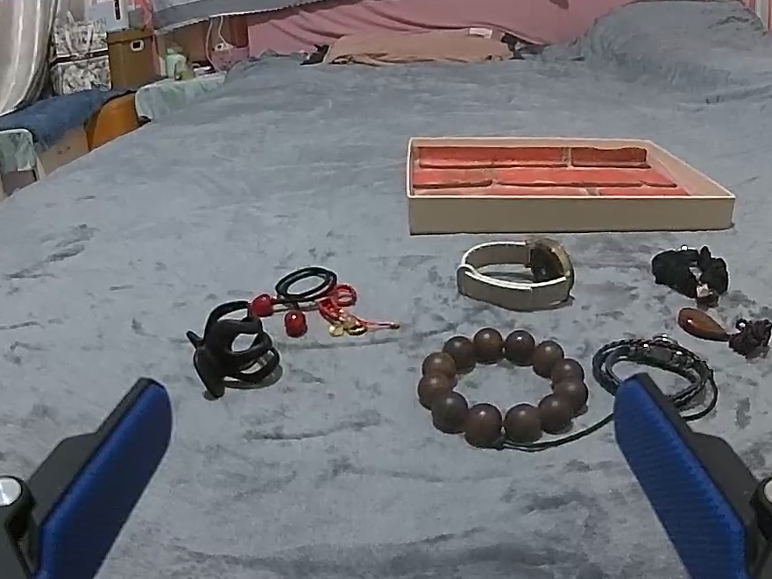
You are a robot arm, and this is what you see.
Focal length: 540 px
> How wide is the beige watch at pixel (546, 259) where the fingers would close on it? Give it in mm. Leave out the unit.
82
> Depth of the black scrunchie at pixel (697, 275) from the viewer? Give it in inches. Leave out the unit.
15.3
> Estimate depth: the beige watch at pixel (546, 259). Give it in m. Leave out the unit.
0.380
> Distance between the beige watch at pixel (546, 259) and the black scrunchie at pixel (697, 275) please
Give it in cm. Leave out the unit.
13.9
